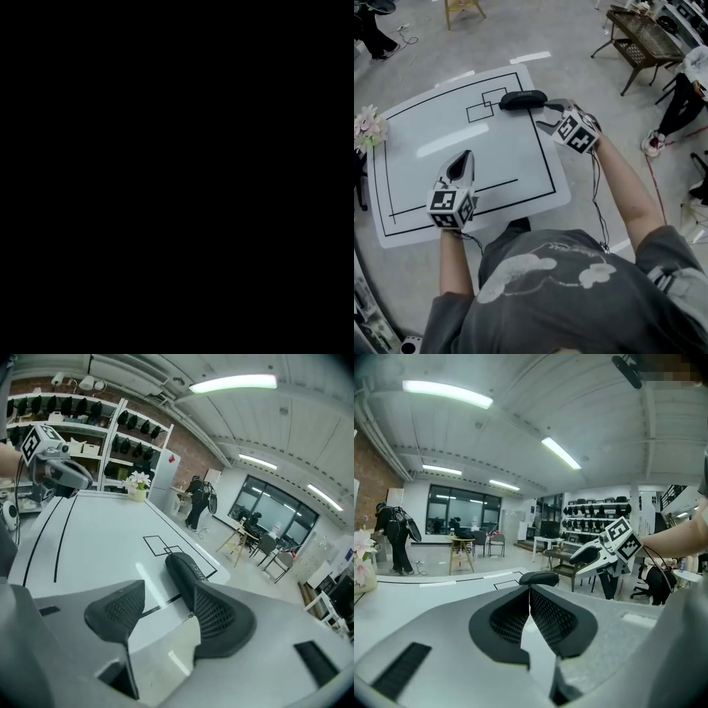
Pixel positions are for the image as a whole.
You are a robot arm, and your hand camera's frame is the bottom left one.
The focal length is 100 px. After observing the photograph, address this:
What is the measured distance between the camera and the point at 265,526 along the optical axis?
3723mm

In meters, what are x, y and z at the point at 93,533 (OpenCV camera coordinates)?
(-0.260, 0.011, 0.272)

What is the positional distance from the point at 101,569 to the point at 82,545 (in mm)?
98

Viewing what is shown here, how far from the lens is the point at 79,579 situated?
15.3 centimetres

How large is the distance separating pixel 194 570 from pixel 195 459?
3.857 metres

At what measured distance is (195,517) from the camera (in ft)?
8.399

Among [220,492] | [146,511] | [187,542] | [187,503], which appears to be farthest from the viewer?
[220,492]

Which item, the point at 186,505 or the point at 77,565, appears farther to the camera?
the point at 186,505

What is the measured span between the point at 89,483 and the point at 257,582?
2.658m

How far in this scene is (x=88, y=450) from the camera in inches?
39.10

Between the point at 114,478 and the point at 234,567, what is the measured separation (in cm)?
295.6

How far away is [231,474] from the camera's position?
429.5 centimetres

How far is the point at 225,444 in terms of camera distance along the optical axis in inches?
101.57

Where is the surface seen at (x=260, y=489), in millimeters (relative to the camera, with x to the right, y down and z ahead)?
(3654, -1783, 3695)

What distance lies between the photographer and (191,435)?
2514 mm

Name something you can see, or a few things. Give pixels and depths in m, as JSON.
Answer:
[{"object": "case", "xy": [185, 570], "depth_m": 0.226}]

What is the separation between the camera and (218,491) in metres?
4.844
